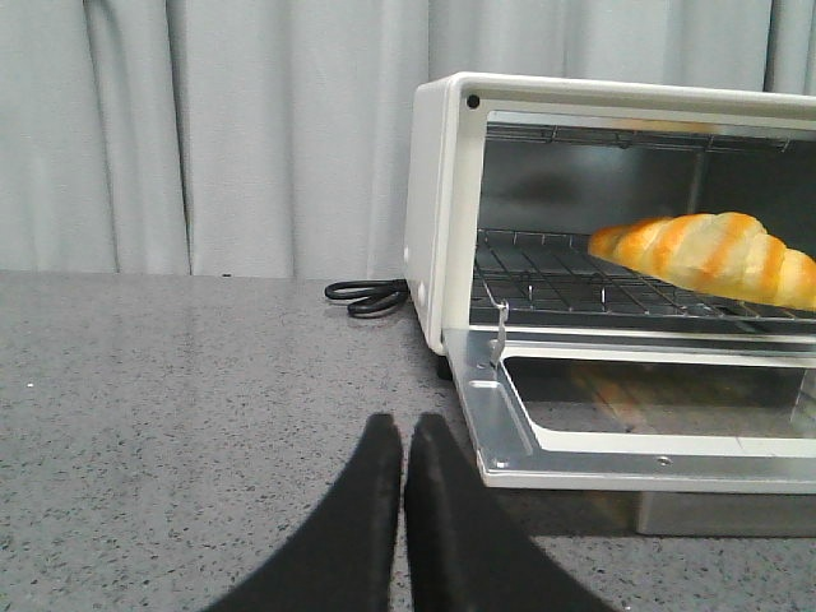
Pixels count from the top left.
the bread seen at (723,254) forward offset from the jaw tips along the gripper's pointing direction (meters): 0.282
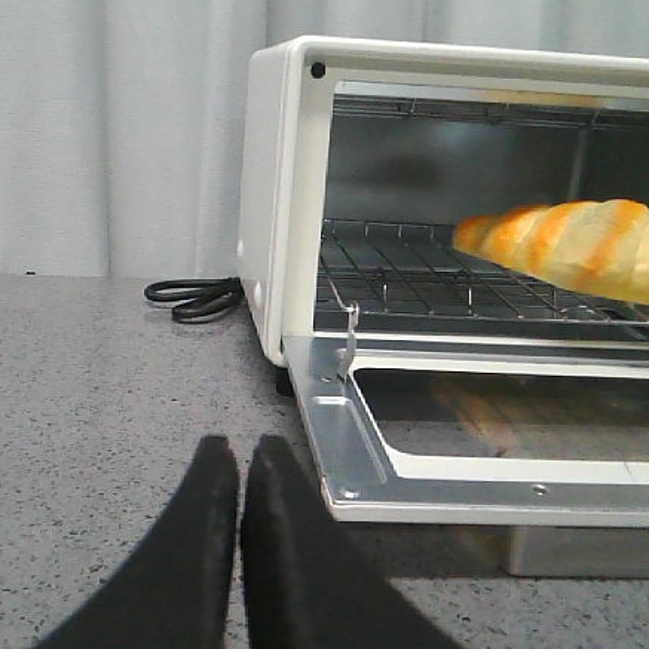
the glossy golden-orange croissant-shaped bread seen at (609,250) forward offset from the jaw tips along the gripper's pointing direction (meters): 0.282
